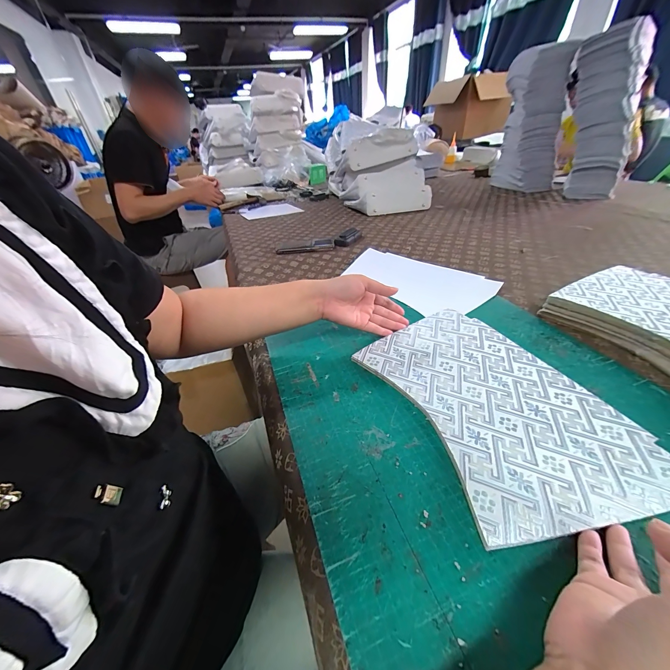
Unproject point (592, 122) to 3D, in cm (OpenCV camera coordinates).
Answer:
(94.1, -77.7, 103.0)

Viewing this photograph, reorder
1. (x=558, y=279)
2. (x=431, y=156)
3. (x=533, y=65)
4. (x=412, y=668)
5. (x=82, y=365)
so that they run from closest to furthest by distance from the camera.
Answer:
1. (x=82, y=365)
2. (x=412, y=668)
3. (x=558, y=279)
4. (x=533, y=65)
5. (x=431, y=156)

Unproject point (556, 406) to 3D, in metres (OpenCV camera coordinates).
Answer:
(0.255, 0.082, 0.324)

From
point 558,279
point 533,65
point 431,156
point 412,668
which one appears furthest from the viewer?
point 431,156

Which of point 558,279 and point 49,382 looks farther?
point 558,279

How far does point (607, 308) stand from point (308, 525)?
20.19 inches

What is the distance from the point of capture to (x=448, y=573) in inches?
8.52

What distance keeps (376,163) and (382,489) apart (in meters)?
1.29

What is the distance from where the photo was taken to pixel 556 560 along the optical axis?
218 millimetres

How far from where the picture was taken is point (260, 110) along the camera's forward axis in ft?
6.04

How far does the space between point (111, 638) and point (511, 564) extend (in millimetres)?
261

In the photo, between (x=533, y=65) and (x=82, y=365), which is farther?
(x=533, y=65)

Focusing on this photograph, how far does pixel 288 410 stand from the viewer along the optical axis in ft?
1.17

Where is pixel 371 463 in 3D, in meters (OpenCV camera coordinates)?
(0.037, 0.131, 0.288)

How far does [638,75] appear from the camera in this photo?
38.11 inches

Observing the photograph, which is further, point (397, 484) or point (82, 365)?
point (397, 484)

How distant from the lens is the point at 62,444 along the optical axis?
166mm

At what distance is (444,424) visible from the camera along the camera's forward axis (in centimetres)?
31.2

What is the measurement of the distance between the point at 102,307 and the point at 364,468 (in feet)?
0.85

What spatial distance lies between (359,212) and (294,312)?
3.062 feet

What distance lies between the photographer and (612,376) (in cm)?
36.6

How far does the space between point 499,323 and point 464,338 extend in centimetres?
9.9

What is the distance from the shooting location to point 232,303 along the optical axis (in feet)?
1.28
